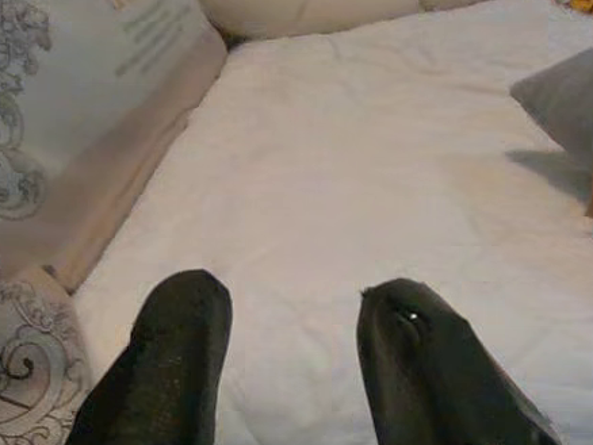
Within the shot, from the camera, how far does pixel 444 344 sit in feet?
0.244

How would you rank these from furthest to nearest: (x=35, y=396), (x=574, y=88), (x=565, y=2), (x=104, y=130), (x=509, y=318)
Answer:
(x=565, y=2)
(x=104, y=130)
(x=574, y=88)
(x=509, y=318)
(x=35, y=396)

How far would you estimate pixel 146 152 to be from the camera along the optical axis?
0.790 metres

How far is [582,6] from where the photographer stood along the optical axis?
114.8 centimetres

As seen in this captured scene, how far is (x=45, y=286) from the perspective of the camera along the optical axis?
44.6 centimetres

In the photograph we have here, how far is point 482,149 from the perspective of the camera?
2.324 ft

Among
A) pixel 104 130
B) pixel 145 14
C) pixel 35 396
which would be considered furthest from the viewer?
pixel 145 14

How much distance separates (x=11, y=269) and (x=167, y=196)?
0.258 metres

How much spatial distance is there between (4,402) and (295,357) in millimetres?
218

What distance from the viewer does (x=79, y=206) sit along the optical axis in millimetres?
611

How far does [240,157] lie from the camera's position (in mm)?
777

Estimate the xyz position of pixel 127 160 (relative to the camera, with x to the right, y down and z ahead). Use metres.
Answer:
(-0.229, -0.084, 0.736)

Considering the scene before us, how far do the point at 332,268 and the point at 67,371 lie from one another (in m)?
0.254

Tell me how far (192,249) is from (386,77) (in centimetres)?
55.9

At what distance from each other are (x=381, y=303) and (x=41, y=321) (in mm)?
377

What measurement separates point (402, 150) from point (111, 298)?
416mm

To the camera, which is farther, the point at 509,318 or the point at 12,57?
the point at 12,57

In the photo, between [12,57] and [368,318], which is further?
[12,57]

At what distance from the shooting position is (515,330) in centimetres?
44.0

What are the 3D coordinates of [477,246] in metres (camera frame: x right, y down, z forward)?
(0.171, 0.024, 0.535)

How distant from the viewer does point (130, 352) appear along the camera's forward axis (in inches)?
2.85

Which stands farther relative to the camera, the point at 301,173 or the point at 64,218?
the point at 301,173

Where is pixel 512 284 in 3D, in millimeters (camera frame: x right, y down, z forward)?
(185, 54, 483)
